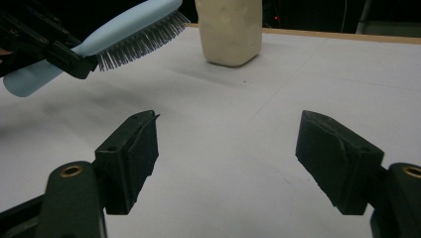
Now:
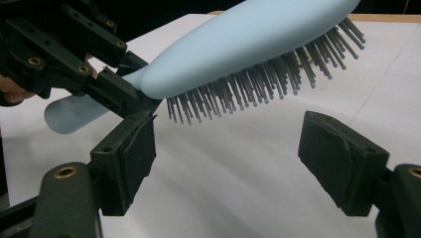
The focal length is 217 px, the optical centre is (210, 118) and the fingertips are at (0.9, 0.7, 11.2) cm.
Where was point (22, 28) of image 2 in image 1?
[3, 14]
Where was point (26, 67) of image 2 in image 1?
[9, 34]
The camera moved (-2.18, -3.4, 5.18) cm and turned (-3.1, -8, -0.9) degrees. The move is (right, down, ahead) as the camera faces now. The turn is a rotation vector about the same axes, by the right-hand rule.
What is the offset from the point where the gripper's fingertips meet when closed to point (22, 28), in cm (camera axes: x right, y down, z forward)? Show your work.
In image 1: (3, 14)
Lens distortion: small
Without the rotation = (3, 14) rotated by (3.1, 8, 0.9) degrees = (52, 9)
Disparity in x = 52 - 22 = 30 px
Pixels from centre = 52 - 210 = -158 px
Depth = (focal length · move right - pixels from centre · move ahead) / disparity = (217 · (-2.18) - (-158) · 5.18) / 30 = (-473.06 - (-818.44)) / 30 = 345.38 / 30 = 11.5 cm
Right of the camera ≈ -10.1 cm
Down from the camera ≈ -4.9 cm
From the fingertips = (right, down, depth) - fingertips = (-10.1, -4.9, 11.5) - (0.9, 0.7, 11.2) = (-11.0, -5.6, 0.3) cm
Is that point where the fingertips would close? no
